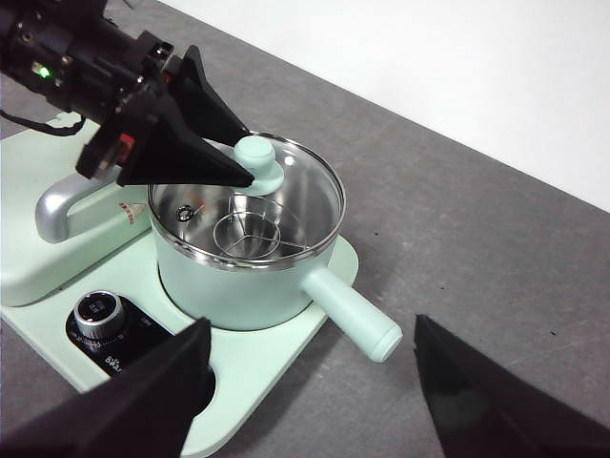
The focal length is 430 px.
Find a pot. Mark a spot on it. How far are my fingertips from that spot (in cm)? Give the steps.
Where the fingertips would meet: pixel (316, 330), depth ≈ 12.3 cm
Pot: pixel (244, 266), depth ≈ 29.5 cm
Forward = object depth - fingertip depth = 29.5 - 12.3 = 17.2 cm
Right of the fingertips ≈ -4.8 cm
Down from the fingertips ≈ -0.3 cm
Total distance = sqrt(forward^2 + right^2 + down^2) = sqrt(17.2^2 + (-4.8)^2 + (-0.3)^2) = 17.9 cm
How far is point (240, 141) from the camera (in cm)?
31.8
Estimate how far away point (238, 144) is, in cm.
31.6
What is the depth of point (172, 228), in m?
0.336
